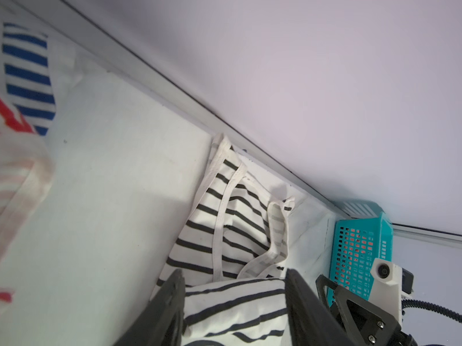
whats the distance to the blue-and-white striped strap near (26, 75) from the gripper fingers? ~156 mm
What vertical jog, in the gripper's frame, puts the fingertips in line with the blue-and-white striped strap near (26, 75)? up: 84 mm
